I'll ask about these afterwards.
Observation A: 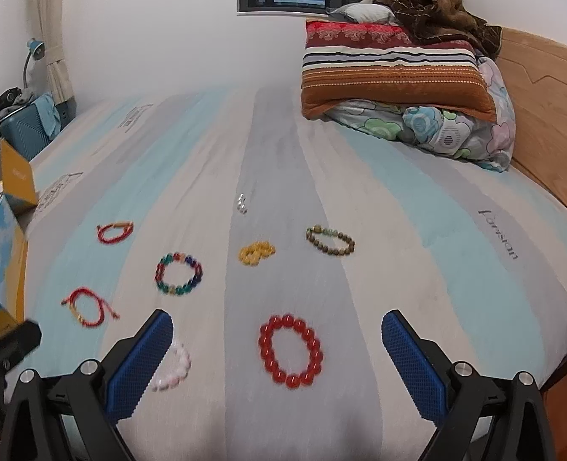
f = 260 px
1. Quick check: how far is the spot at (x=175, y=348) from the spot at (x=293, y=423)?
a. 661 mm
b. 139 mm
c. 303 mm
b
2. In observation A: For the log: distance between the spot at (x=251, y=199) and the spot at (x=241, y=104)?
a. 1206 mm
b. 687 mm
b
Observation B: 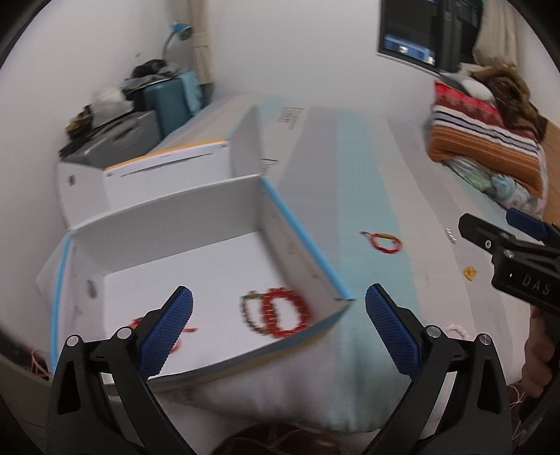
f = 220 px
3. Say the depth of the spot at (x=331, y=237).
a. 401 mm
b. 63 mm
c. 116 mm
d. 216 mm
a
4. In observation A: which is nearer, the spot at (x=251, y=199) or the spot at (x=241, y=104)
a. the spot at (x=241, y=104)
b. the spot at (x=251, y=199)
b
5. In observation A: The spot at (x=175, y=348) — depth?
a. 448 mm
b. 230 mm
b
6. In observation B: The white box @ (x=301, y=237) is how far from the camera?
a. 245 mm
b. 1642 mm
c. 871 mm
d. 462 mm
a
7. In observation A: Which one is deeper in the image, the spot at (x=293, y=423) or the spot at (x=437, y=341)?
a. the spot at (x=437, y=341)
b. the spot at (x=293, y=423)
a
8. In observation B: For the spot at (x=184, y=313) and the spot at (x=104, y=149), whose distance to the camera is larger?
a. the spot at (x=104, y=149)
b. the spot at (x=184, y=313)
a
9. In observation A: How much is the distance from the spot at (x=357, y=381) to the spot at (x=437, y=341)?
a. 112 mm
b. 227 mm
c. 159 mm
a
